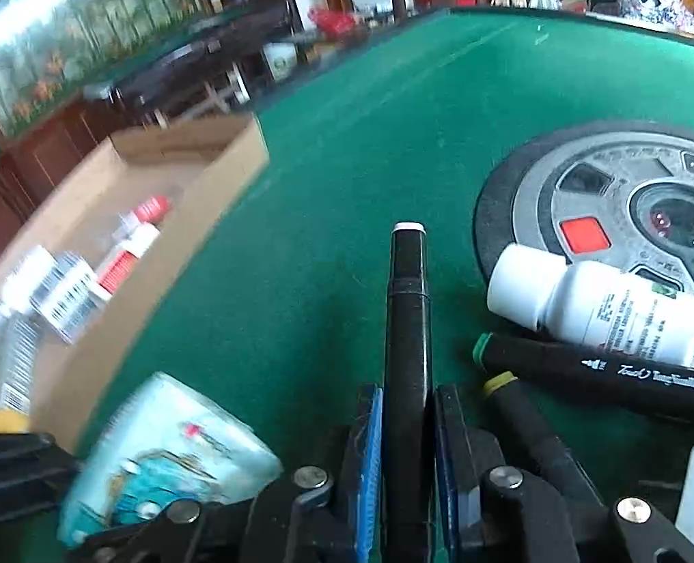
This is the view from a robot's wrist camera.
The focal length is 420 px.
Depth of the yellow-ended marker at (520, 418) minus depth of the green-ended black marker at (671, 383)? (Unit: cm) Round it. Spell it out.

Three centimetres.

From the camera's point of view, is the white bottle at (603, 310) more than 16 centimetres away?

No.

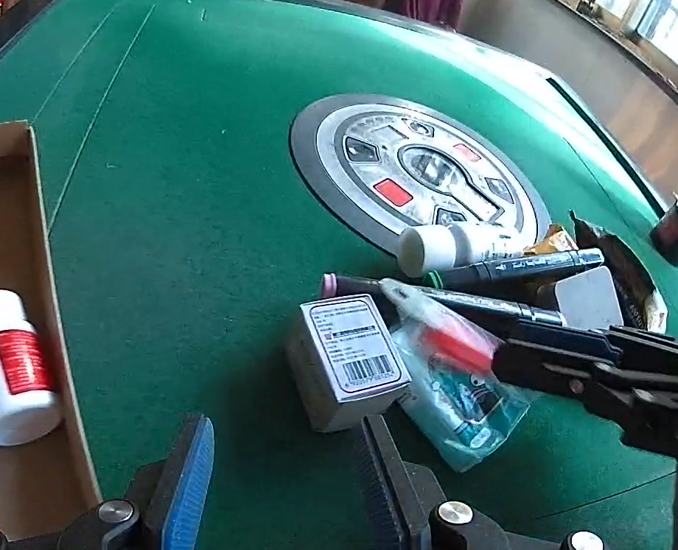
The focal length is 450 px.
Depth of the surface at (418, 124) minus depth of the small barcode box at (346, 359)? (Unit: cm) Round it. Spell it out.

Twenty-three centimetres.

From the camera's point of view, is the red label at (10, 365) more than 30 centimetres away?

No.

